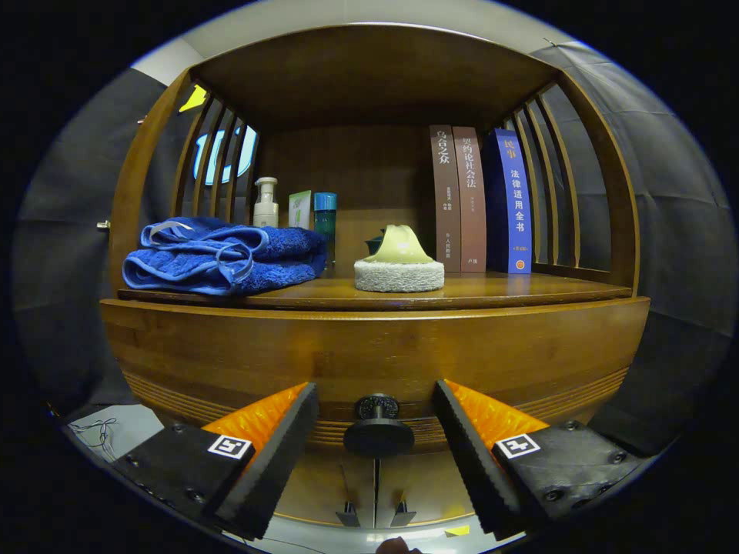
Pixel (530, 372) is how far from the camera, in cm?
13 cm
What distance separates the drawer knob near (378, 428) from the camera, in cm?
10 cm
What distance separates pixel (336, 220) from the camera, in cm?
50 cm
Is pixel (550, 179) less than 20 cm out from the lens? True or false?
false
